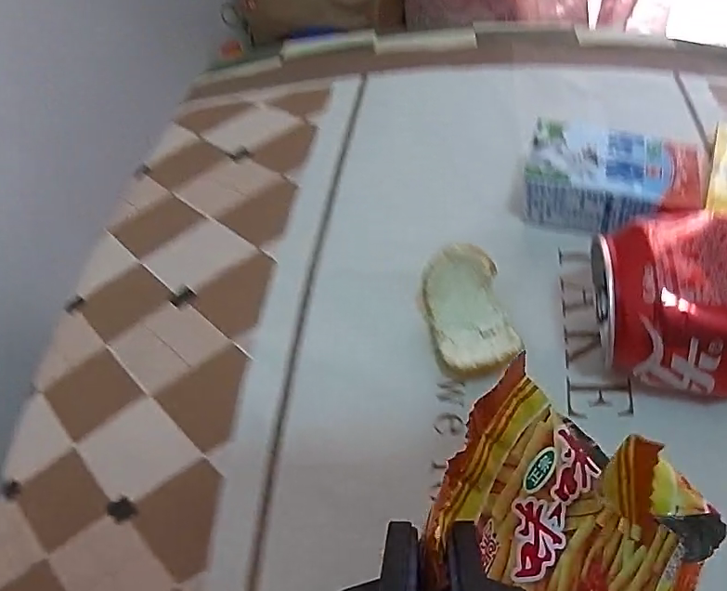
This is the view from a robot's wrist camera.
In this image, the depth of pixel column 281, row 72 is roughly 0.428m.
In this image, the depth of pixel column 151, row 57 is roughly 0.810m.
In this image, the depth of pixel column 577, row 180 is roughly 0.246m.
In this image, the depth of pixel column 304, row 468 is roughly 0.225m.
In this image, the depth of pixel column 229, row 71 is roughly 0.452m.
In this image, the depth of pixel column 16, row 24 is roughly 0.549m.
